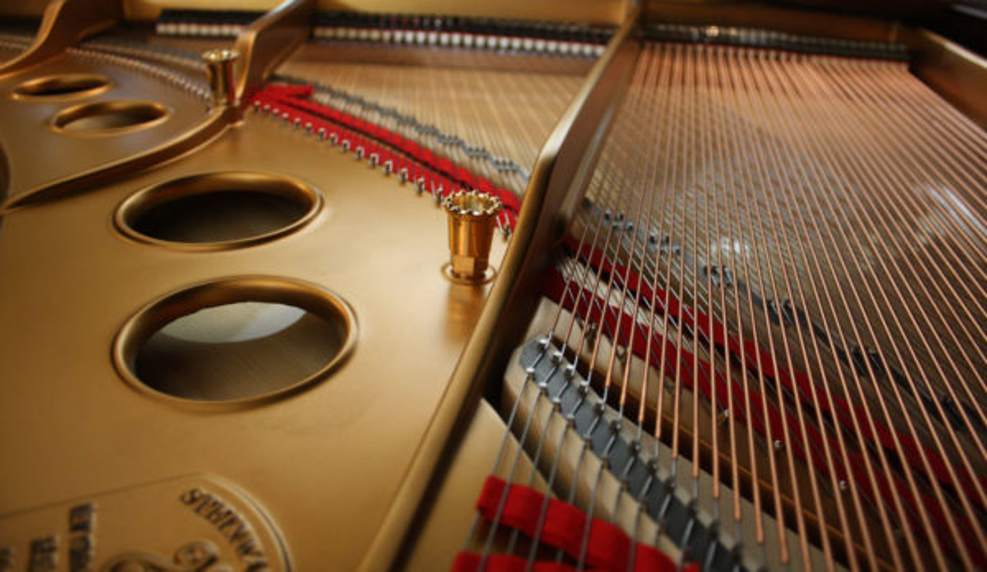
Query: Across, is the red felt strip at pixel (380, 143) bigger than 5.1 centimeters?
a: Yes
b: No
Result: b: No
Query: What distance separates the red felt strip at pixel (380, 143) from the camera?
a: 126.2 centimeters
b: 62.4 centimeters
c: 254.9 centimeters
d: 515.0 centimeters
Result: b: 62.4 centimeters
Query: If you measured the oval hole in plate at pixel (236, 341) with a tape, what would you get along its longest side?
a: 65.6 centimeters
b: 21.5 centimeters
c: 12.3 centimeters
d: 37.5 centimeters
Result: c: 12.3 centimeters
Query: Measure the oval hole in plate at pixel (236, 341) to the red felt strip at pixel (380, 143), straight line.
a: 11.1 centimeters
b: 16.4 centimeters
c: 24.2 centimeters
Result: b: 16.4 centimeters
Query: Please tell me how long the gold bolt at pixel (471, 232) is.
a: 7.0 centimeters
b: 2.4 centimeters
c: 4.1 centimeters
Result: c: 4.1 centimeters
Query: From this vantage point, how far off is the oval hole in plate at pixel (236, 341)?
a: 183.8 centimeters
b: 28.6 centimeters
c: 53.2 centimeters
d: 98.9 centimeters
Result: c: 53.2 centimeters
